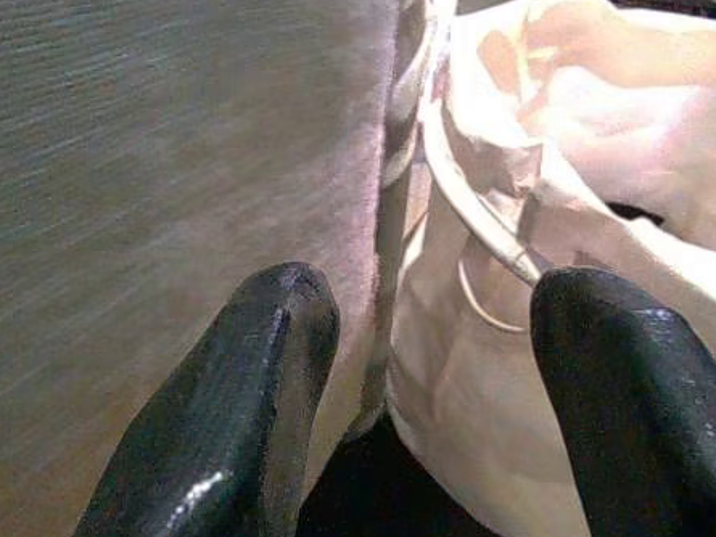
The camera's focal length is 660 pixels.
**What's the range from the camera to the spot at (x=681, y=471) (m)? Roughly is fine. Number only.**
0.06

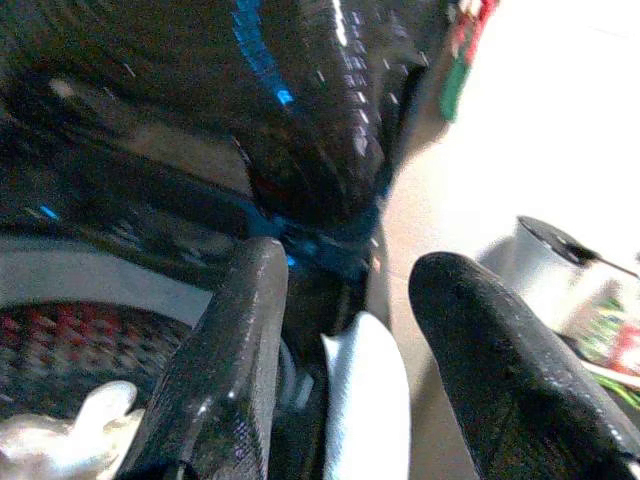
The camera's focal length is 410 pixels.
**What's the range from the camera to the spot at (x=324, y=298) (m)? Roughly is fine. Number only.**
0.41

